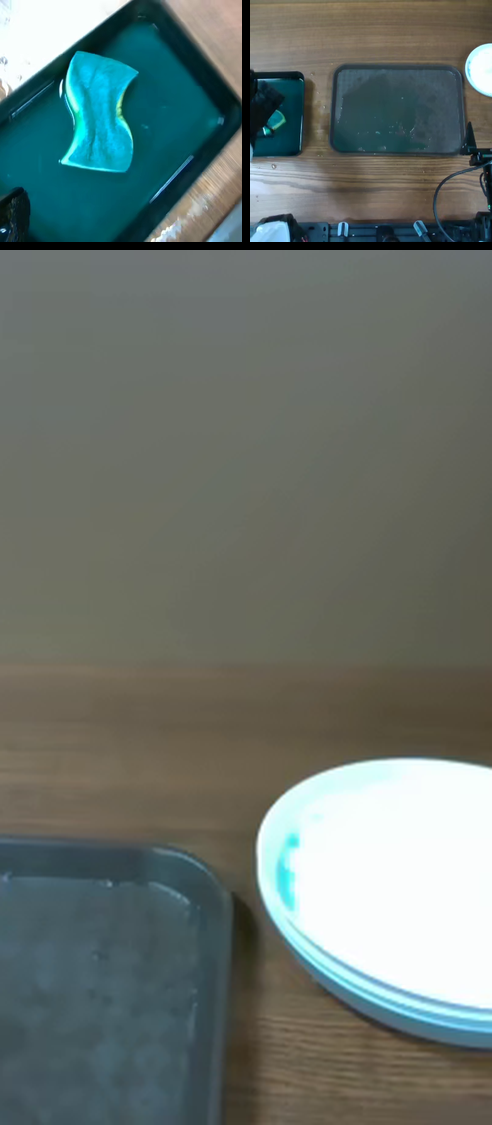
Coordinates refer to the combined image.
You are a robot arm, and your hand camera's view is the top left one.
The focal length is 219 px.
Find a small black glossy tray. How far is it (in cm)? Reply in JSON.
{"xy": [192, 127], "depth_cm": 27.5}
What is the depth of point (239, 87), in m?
0.304
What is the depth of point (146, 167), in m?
0.257
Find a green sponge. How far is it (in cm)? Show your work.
Location: (99, 115)
Opposite edges: (95, 170), (102, 56)
Size in the image = √((102 - 95)² + (170 - 56)²) = 114 px
True size ≈ 11.2 cm
Depth = focal length · true size / size in the image = 219 · 11.2 / 114 = 21.5 cm
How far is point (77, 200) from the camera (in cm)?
23.5
